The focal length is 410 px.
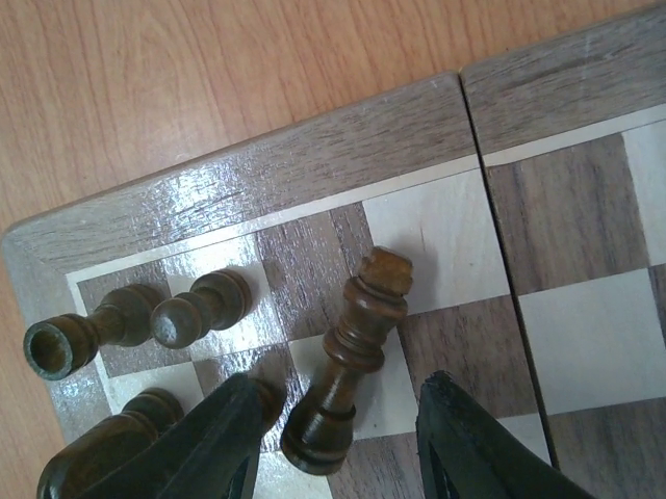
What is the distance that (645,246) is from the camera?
8.9 cm

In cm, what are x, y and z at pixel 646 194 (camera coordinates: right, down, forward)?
(6.8, -1.2, 8.8)

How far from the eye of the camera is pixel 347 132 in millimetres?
99

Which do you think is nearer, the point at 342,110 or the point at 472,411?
the point at 472,411

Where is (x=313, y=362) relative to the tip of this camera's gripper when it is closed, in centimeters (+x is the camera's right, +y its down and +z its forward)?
(-0.6, -0.3, 1.4)

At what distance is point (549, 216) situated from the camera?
9.2 cm

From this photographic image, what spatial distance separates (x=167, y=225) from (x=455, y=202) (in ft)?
0.25

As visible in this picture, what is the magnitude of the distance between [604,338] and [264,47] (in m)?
0.12

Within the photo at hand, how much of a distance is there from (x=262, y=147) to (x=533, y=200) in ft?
0.22

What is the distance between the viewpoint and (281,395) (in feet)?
0.37

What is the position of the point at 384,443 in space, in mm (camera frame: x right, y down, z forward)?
(14, 52, 108)

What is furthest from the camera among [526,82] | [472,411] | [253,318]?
[253,318]

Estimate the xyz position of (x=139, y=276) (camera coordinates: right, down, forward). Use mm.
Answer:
(-55, 8, 116)

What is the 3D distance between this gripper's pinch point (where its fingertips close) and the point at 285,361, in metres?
0.02

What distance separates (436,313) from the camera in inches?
3.95

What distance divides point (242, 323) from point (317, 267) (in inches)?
1.06

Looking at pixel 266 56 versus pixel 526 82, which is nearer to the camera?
pixel 526 82

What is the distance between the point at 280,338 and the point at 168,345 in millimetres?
31

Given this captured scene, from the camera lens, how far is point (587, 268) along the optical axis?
0.303ft

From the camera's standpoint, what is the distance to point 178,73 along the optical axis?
5.19 inches

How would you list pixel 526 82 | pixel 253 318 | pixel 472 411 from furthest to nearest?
pixel 253 318, pixel 526 82, pixel 472 411

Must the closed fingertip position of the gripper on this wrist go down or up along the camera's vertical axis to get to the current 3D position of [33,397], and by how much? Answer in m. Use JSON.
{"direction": "down", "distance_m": 0.026}

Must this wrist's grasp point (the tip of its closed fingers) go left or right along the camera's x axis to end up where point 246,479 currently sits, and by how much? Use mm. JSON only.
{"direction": "left", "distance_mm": 18}

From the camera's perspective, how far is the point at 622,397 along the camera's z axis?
0.310 feet

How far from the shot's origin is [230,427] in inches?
2.66

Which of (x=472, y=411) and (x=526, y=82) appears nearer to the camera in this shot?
(x=472, y=411)
